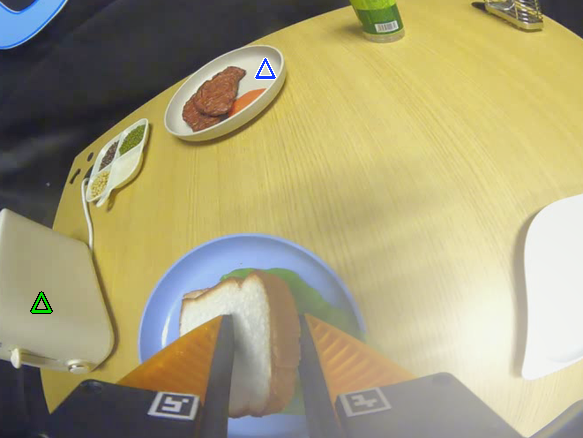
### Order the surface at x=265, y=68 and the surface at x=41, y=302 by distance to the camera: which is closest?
The surface at x=41, y=302.

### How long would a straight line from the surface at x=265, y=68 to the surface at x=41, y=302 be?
0.446 m.

